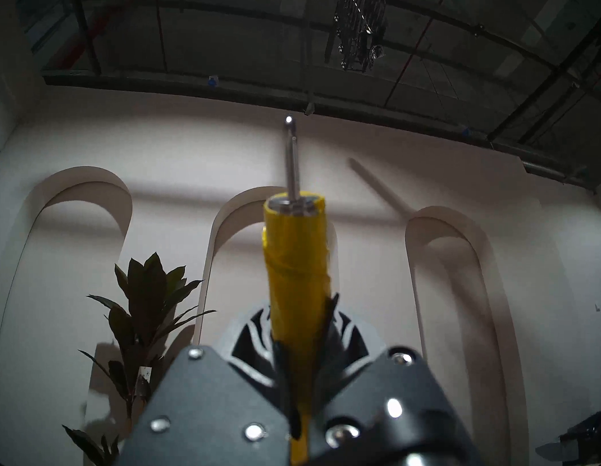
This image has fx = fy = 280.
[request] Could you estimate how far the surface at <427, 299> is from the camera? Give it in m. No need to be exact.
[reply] Roughly 1.96 metres
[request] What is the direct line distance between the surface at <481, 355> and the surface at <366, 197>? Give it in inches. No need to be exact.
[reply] Roughly 56 inches
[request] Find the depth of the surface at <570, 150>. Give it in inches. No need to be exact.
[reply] Roughly 142 inches
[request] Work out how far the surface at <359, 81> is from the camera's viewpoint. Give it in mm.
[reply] Roughly 3755 millimetres
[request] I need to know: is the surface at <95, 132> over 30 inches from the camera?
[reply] Yes
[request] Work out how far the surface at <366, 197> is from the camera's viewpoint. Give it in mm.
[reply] Roughly 2016 millimetres
